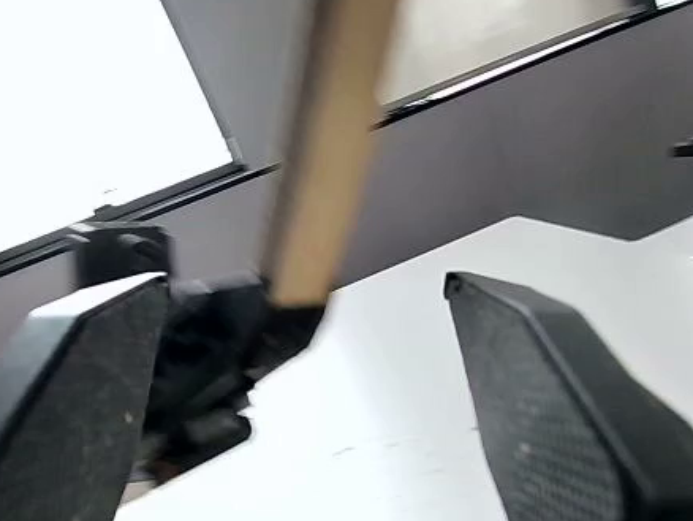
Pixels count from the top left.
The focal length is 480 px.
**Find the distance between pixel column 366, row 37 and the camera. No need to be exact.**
approx. 0.12 m

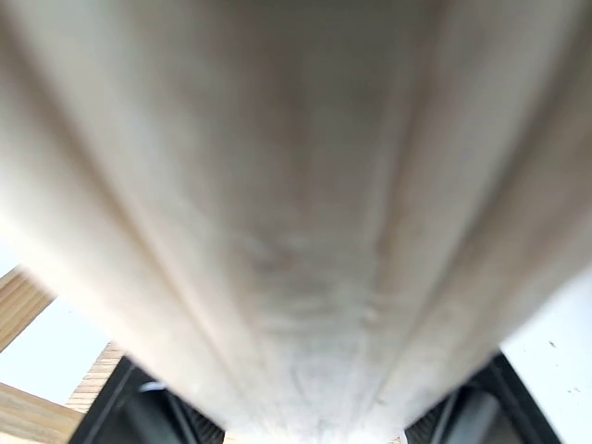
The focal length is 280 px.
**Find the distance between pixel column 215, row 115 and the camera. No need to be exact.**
approx. 0.03 m

